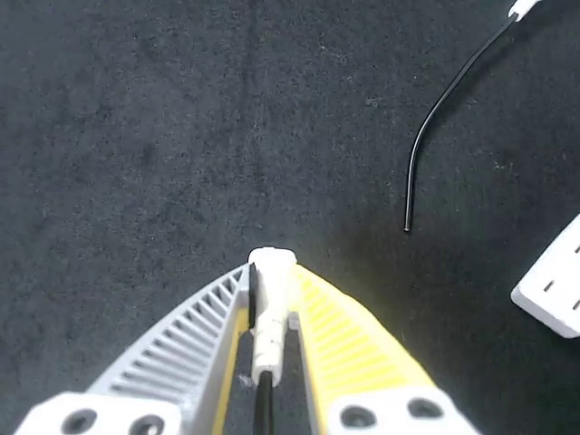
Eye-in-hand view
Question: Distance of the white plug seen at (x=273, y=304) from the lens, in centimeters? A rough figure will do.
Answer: Approximately 13 centimeters.

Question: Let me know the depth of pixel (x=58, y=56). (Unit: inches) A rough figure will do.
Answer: Approximately 10 inches.

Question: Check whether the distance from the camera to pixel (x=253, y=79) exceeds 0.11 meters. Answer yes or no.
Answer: Yes.

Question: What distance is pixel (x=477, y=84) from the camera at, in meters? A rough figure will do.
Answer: Approximately 0.22 meters.

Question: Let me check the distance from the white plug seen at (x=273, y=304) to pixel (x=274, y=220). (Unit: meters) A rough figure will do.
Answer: Approximately 0.09 meters.

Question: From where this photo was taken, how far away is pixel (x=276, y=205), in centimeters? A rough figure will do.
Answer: Approximately 21 centimeters.

